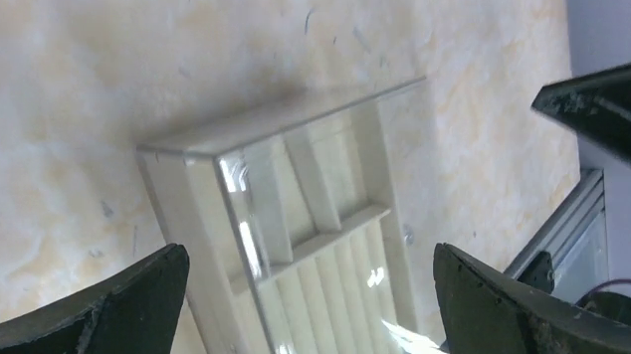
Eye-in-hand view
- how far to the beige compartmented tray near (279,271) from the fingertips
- 101 mm
